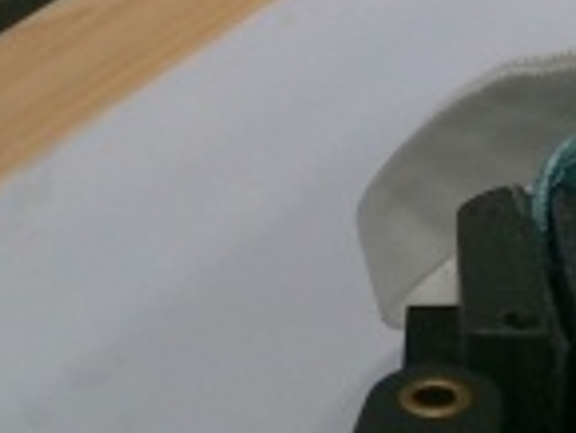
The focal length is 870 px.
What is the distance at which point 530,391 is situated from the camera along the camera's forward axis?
0.077 meters

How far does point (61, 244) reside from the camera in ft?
1.021

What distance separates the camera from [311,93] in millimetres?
315

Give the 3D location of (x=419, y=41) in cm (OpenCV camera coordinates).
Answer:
(4.9, -6.4, 31.5)

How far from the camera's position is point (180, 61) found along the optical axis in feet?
1.117

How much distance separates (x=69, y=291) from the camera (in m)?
0.301

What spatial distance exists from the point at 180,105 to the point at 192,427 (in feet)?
0.401

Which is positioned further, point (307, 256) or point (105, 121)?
point (105, 121)

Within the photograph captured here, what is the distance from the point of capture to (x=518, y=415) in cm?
7.7

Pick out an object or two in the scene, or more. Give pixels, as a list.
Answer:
- sewn-on white strap (482, 144)

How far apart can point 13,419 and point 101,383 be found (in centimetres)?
2.8

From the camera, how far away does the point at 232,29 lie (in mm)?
342

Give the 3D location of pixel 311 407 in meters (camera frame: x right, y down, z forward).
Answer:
(0.008, 0.056, 0.256)

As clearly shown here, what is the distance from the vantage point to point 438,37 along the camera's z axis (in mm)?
313

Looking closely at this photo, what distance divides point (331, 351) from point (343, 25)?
131mm

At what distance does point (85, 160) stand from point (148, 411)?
0.332 feet
